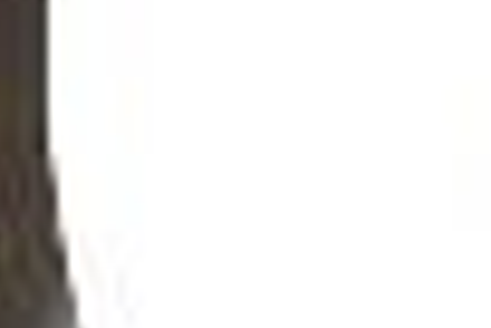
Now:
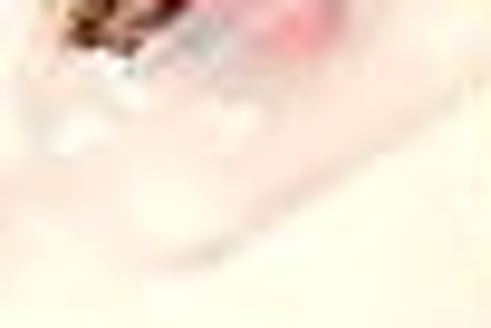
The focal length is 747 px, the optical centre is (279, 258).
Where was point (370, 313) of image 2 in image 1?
out of view
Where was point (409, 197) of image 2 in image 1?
out of view
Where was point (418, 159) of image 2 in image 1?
out of view
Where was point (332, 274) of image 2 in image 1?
out of view
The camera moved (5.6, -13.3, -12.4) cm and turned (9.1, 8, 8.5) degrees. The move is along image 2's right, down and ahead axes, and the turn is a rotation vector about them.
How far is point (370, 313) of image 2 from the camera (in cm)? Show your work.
Same point in image 1: out of view, so can't triangulate
Estimated depth ≈ 37.0 cm
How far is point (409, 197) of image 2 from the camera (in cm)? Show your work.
Same point in image 1: out of view, so can't triangulate
Estimated depth ≈ 36.3 cm
